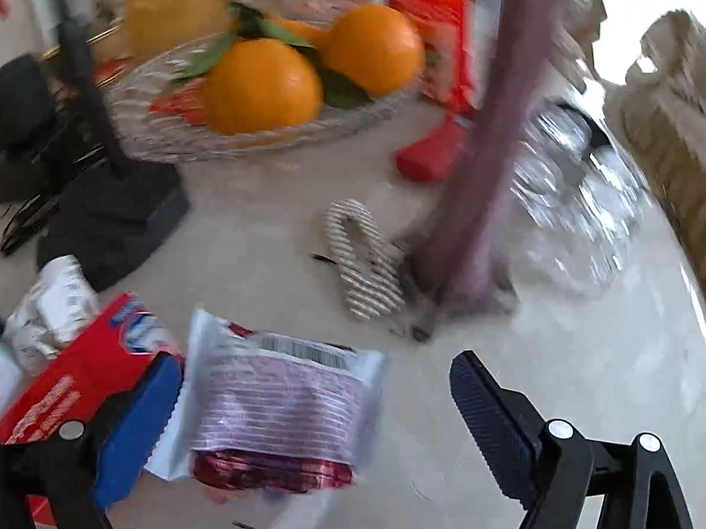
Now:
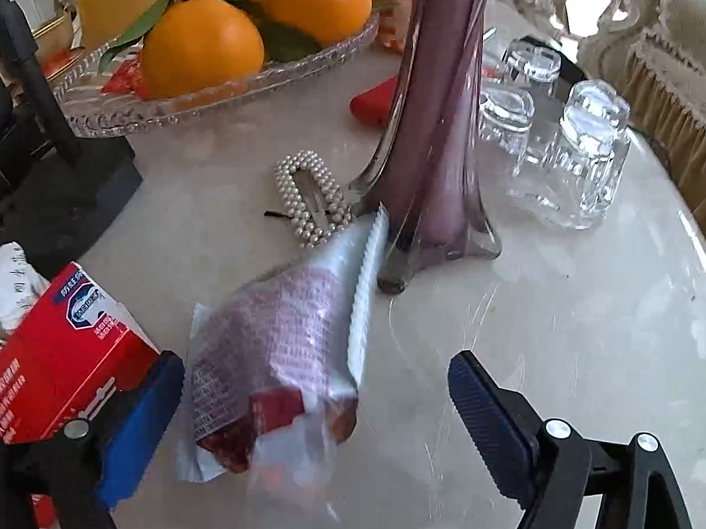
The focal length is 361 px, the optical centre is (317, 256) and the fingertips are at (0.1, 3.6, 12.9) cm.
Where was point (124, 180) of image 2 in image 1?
[172, 205]
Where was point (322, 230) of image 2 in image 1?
[365, 280]
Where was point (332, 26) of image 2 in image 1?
[383, 78]
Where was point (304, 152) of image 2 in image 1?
[353, 202]
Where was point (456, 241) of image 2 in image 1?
[480, 297]
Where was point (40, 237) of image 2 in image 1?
[87, 250]
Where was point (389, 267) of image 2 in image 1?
[421, 317]
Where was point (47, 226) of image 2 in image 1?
[95, 240]
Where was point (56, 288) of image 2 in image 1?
[113, 312]
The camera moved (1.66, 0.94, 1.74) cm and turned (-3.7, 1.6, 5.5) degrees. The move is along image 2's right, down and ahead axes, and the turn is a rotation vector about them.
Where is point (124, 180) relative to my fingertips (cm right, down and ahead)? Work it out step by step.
Same point in image 1: (172, 205)
Lens distortion: too large to triangulate
Depth ≈ 19.0 cm
Right of the camera ≈ -11.5 cm
Down from the camera ≈ -4.6 cm
From the fingertips = (right, down, depth) - fingertips = (-11.5, -4.6, 19.0) - (0.1, 3.6, 12.9) = (-11.6, -8.2, 6.1) cm
If I closed now, would that point be between the fingertips? no
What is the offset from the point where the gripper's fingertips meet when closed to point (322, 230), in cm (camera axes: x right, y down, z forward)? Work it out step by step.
Same point in image 1: (365, 280)
Lens distortion: small
Without the rotation = (365, 280) rotated by (3.7, -1.6, -5.5) degrees = (356, 252)
Disparity in x = 356 - 322 = 34 px
Pixels from centre = 356 - 317 = 39 px
Depth = (focal length * move right - pixels from centre * move ahead) / disparity = (361 * 1.66 - 39 * 1.74) / 34 = (599.26 - 67.86) / 34 = 531.4 / 34 = 15.6 cm
Right of the camera = (x - centre x) * depth / focal length = (322 - 317) * 15.6 / 361 = 0.2 cm
Down from the camera = (y - centre y) * depth / focal length = (230 - 256) * 15.6 / 361 = -1.1 cm
From the fingertips = (right, down, depth) - fingertips = (0.2, -1.1, 15.6) - (0.1, 3.6, 12.9) = (0.1, -4.7, 2.7) cm
If I closed now, would that point be between the fingertips? no
